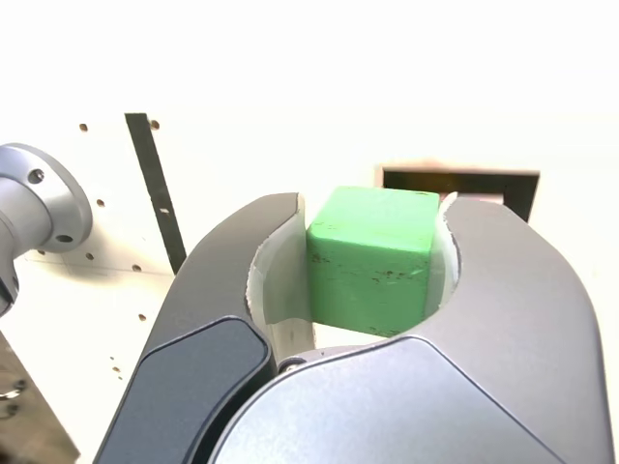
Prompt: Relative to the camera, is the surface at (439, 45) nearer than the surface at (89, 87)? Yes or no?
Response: Yes.

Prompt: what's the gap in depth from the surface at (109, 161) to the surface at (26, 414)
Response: 1.777 metres.

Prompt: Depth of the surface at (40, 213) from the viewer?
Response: 0.312 metres.

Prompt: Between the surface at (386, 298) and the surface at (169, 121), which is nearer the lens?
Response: The surface at (386, 298).

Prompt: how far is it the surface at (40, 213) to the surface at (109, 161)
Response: 0.075 metres.

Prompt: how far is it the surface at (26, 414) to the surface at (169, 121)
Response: 2.566 metres.

